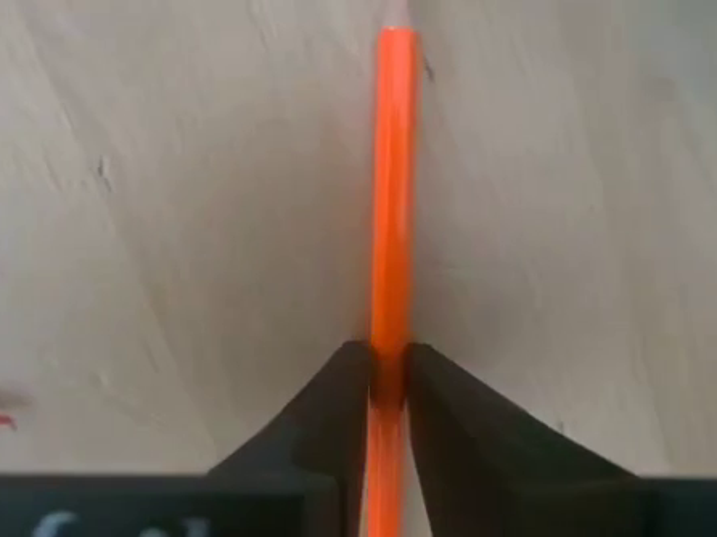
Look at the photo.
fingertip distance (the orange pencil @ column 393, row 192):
1.5 inches
